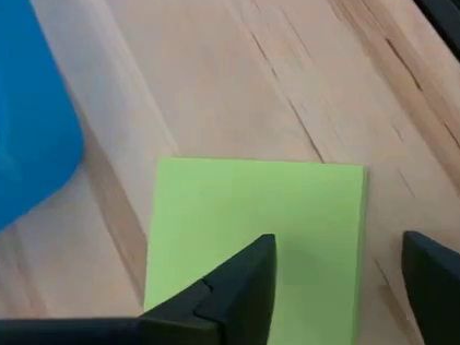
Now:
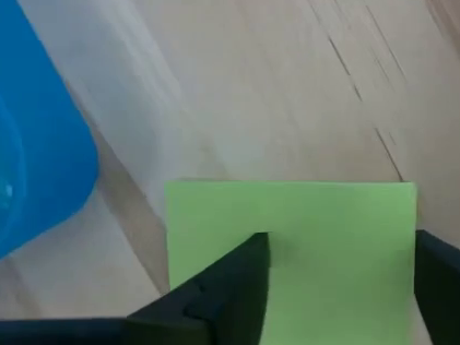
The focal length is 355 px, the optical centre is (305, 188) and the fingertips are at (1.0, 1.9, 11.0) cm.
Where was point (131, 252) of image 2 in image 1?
[109, 238]
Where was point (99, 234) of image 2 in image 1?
[82, 218]
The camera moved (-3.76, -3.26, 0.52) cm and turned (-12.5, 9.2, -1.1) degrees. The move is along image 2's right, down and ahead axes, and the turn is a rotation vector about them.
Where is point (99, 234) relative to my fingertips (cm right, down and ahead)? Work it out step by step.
In image 1: (82, 218)
Lens distortion: small
Corrected for the turn = (82, 218) rotated by (12.5, -9.2, 1.1) degrees = (-9, 133)
Parallax in x = -9 - 99 = -108 px
Pixels from centre = -9 - 305 = -314 px
Depth = (focal length · move right - pixels from centre · move ahead) / parallax = (355 · (-3.76) - (-314) · 0.52) / (-108) = (-1334.8 - (-163.28)) / (-108) = -1171.52 / (-108) = 10.8 cm
Right of the camera = (x - centre x) · depth / focal length = (99 - 305) · 10.8 / 355 = -6.3 cm
Down from the camera = (y - centre y) · depth / focal length = (234 - 188) · 10.8 / 355 = 1.4 cm
From the fingertips = (right, down, depth) - fingertips = (-6.3, 1.4, 10.8) - (1.0, 1.9, 11.0) = (-7.3, -0.5, -0.2) cm
Between the fingers? no
